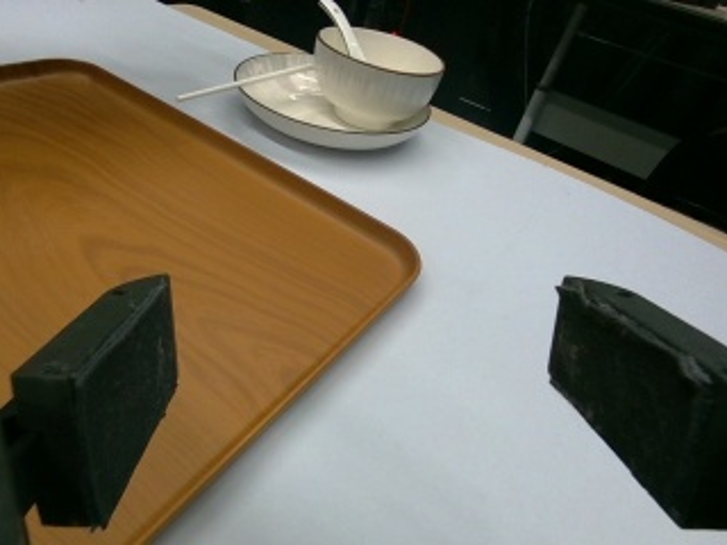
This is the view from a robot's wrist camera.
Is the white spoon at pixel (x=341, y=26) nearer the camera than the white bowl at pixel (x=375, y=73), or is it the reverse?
the white bowl
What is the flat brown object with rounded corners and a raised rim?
A tray
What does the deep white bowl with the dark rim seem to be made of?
It seems to be made of glazed ceramic.
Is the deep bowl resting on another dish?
Yes, it is
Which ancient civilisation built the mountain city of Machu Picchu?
The Inca civilisation built Machu Picchu.
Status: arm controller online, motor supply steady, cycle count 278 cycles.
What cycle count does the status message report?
278 cycles
